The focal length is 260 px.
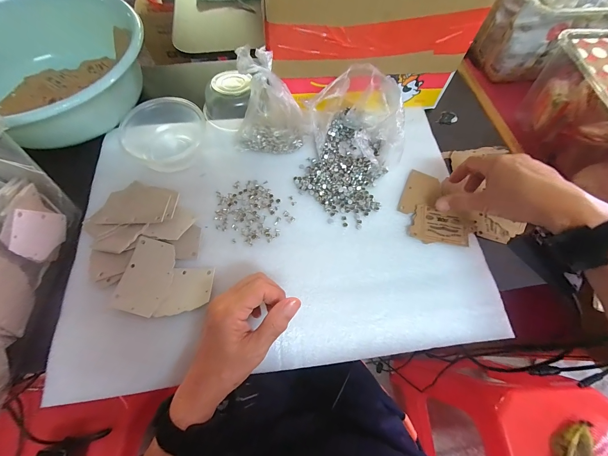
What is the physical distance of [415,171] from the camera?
397 millimetres

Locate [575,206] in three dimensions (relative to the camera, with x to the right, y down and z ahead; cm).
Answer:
(24.3, -1.9, 23.6)

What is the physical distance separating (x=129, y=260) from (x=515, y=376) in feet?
2.397

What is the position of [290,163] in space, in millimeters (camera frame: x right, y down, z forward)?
(-21, -98, 398)

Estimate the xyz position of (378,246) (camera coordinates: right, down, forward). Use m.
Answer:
(0.098, 0.024, 0.345)

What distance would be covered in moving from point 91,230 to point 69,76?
1.064ft

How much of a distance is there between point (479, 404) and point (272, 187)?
0.643 meters

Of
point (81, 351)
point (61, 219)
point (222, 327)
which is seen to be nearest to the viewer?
point (222, 327)

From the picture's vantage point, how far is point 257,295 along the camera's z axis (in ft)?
0.827

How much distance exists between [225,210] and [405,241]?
9.65 inches

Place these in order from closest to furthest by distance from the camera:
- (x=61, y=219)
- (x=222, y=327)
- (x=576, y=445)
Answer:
(x=222, y=327)
(x=61, y=219)
(x=576, y=445)

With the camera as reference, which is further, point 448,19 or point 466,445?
point 466,445

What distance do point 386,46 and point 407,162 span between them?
0.161 m

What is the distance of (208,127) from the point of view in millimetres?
424

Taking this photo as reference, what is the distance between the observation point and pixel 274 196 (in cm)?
37.2

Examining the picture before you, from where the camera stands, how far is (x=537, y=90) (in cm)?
47.3

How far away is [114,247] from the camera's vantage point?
320 millimetres

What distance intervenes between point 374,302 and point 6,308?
0.390m

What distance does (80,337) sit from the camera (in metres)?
0.288

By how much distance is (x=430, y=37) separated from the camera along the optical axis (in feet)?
1.181

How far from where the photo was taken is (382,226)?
0.359 m

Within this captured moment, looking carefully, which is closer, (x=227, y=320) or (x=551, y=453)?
(x=227, y=320)

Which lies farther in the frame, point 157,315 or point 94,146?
point 94,146
